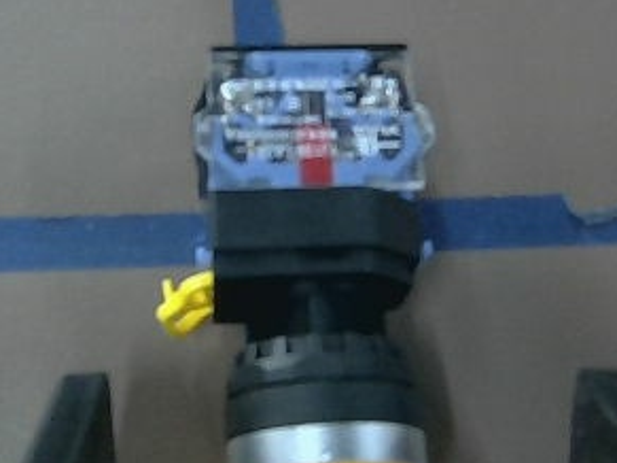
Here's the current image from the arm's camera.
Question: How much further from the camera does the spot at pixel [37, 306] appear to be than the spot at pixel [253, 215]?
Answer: approx. 2.6 cm

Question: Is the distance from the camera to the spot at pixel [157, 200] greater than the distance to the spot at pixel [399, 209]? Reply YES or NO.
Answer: YES

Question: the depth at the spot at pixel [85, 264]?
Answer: approx. 17.1 cm

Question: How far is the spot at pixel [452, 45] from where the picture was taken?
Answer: approx. 18.8 cm

